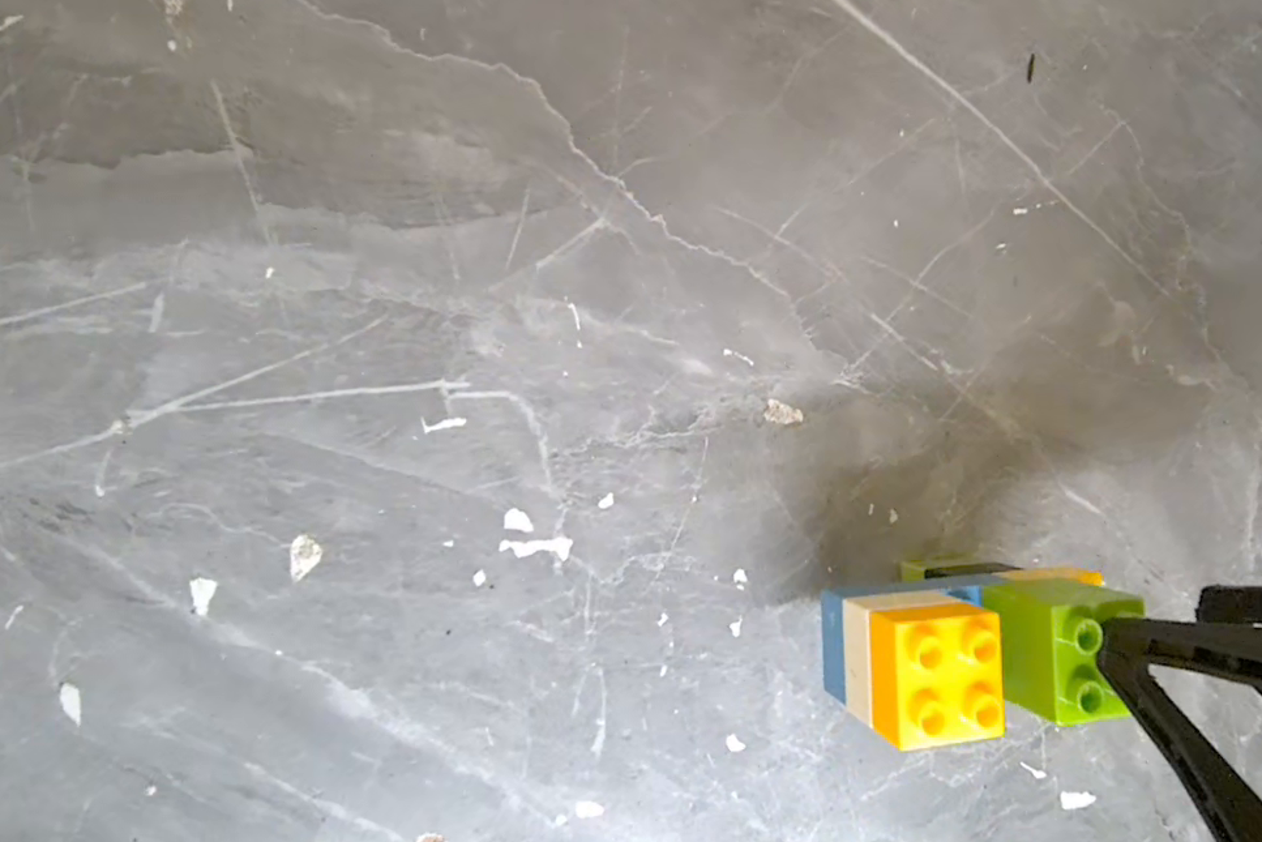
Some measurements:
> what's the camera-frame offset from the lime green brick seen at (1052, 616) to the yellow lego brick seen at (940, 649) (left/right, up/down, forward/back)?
Left: 32 mm, down: 9 mm, forward: 1 mm
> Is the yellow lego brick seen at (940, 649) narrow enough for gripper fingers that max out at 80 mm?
Yes
